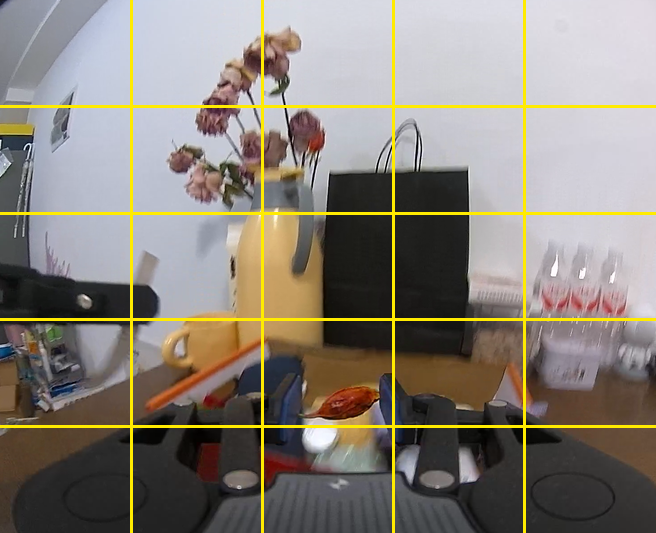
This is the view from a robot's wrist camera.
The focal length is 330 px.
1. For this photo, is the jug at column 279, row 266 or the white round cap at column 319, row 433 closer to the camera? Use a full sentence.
Measured from the camera, the closer of the jug at column 279, row 266 and the white round cap at column 319, row 433 is the white round cap.
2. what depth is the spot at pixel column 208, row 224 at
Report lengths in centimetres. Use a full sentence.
The range from the camera to the spot at pixel column 208, row 224 is 86.8 centimeters.
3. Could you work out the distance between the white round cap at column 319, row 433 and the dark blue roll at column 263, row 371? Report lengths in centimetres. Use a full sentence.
The distance separating the white round cap at column 319, row 433 and the dark blue roll at column 263, row 371 is roughly 9.3 centimeters.
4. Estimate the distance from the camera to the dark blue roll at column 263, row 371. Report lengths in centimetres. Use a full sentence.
The image puts the dark blue roll at column 263, row 371 at a depth of 32.1 centimeters.
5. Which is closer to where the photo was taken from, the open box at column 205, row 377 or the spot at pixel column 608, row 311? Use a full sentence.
Checking the open box at column 205, row 377 against the spot at pixel column 608, row 311, the one with less depth is the open box at column 205, row 377.
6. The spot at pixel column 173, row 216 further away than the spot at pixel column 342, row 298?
yes
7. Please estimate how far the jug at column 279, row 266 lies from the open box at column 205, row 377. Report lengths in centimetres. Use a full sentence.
Taking depth into account, the jug at column 279, row 266 and the open box at column 205, row 377 are 19.9 centimeters apart.
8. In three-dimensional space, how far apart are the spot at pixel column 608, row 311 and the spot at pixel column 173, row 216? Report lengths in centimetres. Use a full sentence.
The 3D distance between the spot at pixel column 608, row 311 and the spot at pixel column 173, row 216 comes to 110.9 centimeters.
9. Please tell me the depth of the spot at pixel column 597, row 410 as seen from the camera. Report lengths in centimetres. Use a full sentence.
Measured from the camera, the spot at pixel column 597, row 410 is 31.9 centimeters away.
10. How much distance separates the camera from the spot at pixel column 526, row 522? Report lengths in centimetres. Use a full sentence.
The spot at pixel column 526, row 522 appears at a camera distance of 3.4 centimeters.
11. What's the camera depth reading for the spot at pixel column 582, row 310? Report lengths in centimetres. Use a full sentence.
From the lens, the spot at pixel column 582, row 310 is about 45.4 centimeters away.
